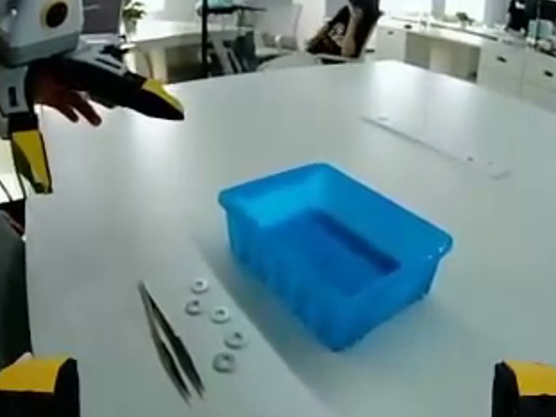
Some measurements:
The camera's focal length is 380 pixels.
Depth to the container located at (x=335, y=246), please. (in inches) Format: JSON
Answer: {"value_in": 14}
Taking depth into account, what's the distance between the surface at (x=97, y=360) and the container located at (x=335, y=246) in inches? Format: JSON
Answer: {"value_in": 9}
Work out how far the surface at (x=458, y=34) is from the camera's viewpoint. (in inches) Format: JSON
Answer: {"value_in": 122}
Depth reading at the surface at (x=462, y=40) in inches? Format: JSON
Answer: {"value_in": 111}
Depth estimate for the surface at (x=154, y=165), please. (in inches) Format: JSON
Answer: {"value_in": 20}
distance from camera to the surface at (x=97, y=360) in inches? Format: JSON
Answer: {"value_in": 9}
